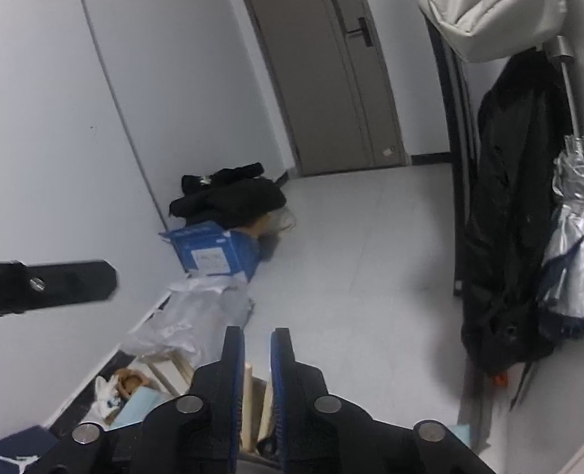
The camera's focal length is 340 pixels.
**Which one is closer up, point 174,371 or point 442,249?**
Point 174,371.

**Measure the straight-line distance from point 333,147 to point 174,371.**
1.96m.

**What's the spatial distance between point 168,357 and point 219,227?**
0.52m.

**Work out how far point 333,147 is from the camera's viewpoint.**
2.47m.

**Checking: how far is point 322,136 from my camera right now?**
2.45m.

